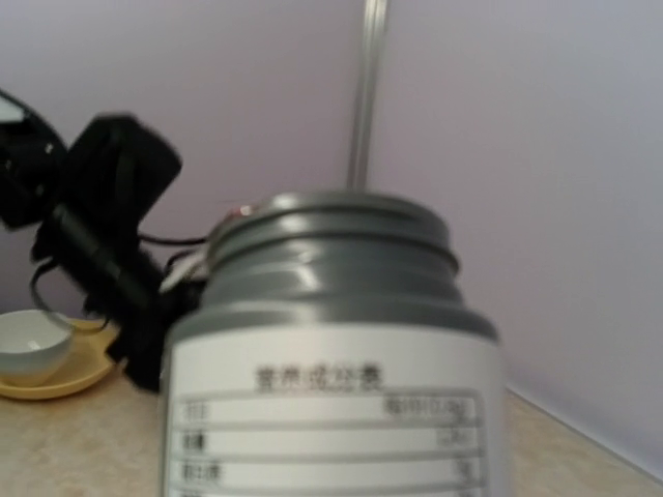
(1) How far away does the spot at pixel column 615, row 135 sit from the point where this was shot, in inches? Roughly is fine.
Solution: I'd say 23 inches.
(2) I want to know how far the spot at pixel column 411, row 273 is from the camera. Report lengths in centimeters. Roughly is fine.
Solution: Depth: 6 centimeters.
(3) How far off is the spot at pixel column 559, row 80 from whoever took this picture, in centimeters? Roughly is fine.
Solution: Estimated at 66 centimeters.
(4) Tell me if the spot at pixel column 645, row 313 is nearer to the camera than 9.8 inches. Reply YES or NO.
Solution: NO
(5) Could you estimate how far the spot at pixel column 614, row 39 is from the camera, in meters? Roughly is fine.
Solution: I'd estimate 0.58 meters.
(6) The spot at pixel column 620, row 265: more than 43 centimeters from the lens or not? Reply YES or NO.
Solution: YES
